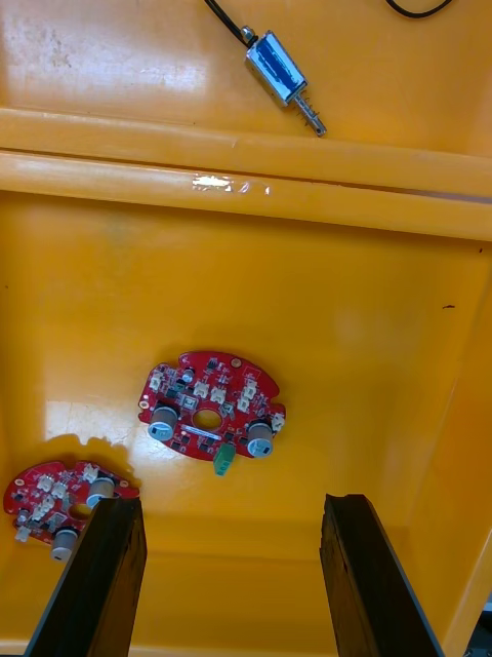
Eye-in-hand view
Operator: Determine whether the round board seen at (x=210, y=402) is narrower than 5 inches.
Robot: Yes.
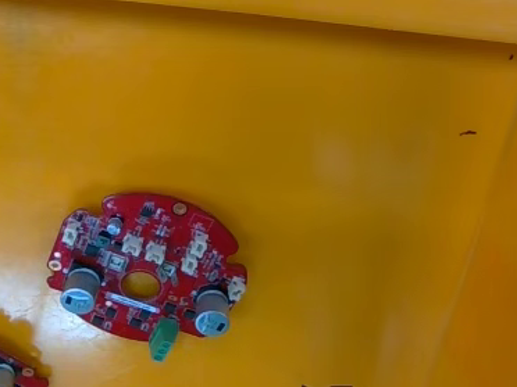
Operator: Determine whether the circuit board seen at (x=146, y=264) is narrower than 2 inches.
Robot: No.
